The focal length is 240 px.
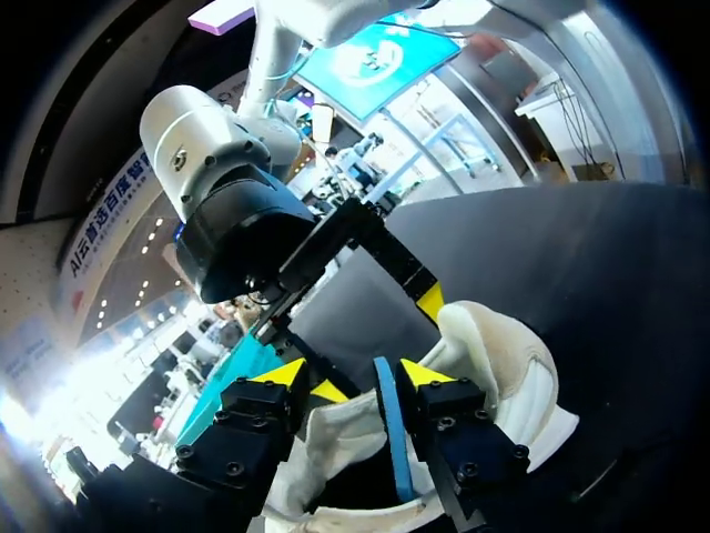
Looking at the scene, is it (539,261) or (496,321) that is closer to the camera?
(496,321)

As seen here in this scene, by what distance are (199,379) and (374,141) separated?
584.2 cm

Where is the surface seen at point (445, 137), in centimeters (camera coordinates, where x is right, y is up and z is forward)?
(121.0, 176.9, 255.1)

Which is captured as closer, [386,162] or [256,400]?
[256,400]

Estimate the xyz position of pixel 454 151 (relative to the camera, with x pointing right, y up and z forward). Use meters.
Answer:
(1.341, 1.597, 2.622)

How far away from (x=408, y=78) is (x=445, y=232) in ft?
4.40

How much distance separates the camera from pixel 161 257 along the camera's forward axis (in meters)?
5.35

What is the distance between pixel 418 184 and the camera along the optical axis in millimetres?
4165

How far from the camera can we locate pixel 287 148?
26.3 centimetres

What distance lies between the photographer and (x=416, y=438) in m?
0.07

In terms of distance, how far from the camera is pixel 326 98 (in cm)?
116.5

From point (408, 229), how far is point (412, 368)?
57.3cm

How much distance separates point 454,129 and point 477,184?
77.5 centimetres

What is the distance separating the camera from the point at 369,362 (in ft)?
1.09

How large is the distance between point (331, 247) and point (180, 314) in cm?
672.1

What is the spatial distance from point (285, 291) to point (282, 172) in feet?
0.62

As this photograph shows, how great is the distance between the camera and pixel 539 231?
8.68 inches

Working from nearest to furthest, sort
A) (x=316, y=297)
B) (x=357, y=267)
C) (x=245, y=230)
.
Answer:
1. (x=245, y=230)
2. (x=357, y=267)
3. (x=316, y=297)

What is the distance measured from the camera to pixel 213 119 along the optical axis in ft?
0.47

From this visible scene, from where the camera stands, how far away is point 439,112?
8.752 ft

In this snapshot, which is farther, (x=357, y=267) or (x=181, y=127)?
(x=357, y=267)

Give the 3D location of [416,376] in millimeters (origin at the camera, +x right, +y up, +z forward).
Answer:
(27, -44, 90)

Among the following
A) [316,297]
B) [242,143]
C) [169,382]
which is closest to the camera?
[242,143]
